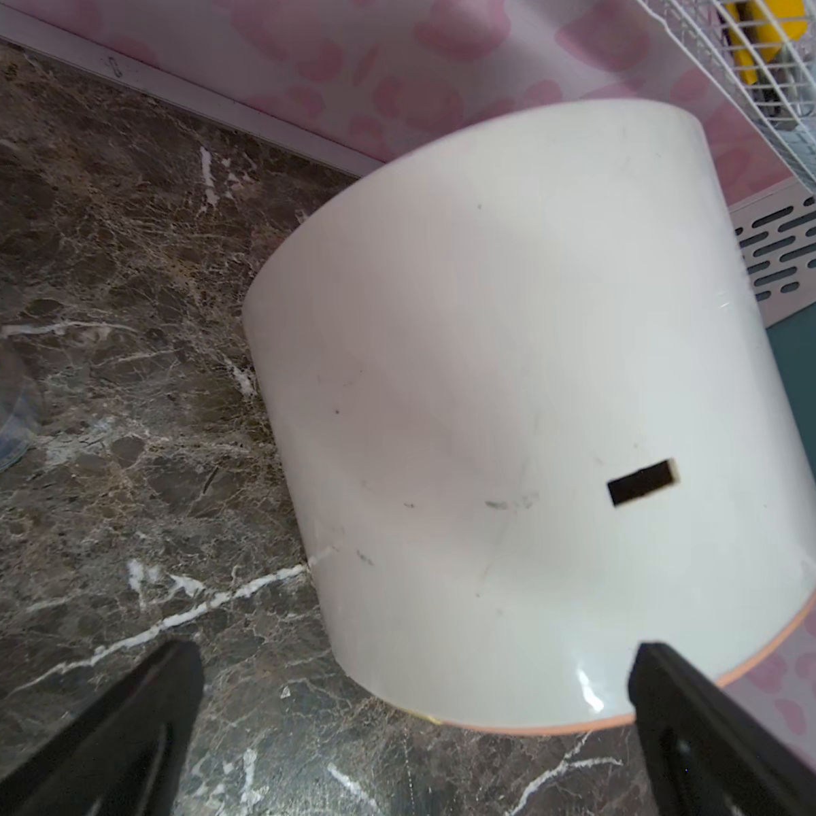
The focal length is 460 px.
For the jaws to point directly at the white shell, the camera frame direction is up.
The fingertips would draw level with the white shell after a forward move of 5.9 cm.
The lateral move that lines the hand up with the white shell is 3.1 cm right.
